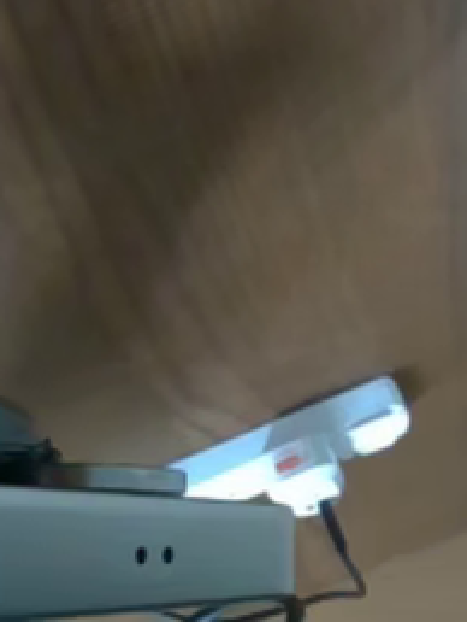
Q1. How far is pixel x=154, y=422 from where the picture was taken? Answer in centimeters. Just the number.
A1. 63.7

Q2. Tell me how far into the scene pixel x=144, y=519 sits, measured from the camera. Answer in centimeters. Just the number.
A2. 9.9

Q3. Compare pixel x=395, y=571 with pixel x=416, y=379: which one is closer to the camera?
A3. pixel x=416, y=379

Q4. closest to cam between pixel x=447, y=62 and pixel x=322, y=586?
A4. pixel x=447, y=62

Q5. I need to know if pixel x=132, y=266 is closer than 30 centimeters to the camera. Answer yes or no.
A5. no

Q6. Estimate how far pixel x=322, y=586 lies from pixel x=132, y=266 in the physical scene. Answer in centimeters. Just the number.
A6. 61.8

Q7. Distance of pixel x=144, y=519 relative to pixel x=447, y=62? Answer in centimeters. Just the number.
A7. 39.0

